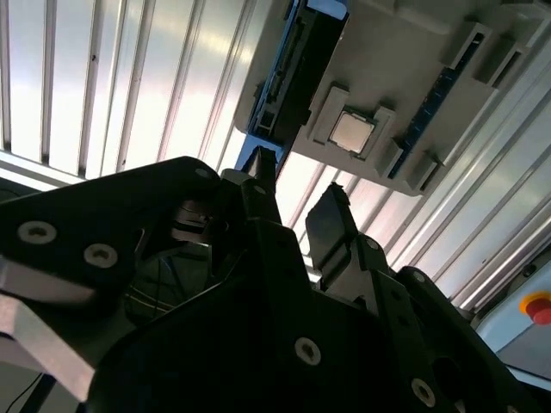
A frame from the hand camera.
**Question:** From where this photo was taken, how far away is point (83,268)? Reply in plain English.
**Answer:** Point (83,268) appears at a camera distance of 63 mm.

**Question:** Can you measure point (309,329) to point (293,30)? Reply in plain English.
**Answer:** From point (309,329) to point (293,30) it is 137 mm.

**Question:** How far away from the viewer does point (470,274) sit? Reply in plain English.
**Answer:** The z-distance from the camera to point (470,274) is 425 mm.

